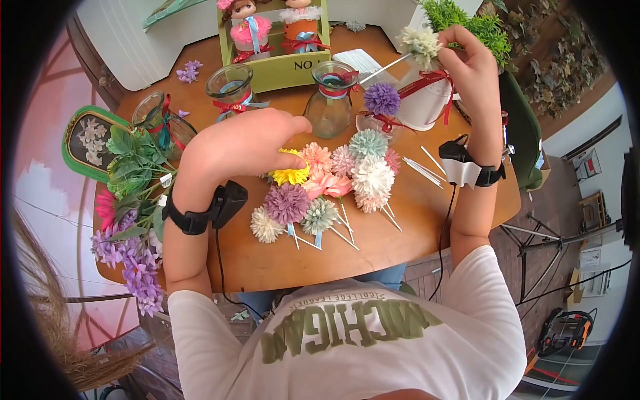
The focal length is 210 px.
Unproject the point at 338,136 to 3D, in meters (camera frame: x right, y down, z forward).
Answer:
(0.022, -0.120, 0.382)

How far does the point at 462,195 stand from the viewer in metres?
0.277

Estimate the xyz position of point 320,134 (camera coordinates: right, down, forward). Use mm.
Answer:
(-12, -121, 372)

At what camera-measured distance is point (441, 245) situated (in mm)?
348

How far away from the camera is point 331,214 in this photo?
0.306m

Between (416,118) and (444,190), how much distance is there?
0.169m

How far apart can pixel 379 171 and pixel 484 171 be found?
0.149m

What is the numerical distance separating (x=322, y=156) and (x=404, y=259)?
23.2cm

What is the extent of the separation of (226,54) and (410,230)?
0.489 metres

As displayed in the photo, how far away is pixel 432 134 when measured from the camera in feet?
1.466

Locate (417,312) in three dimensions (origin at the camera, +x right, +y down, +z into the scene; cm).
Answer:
(11.6, 14.6, 21.6)

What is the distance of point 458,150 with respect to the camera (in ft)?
0.727

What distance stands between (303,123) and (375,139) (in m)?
0.129

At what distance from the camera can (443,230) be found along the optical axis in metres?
0.345

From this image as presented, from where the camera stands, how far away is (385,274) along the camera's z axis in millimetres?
549

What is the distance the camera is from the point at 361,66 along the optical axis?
0.434m

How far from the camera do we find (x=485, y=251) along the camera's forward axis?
24.1 cm
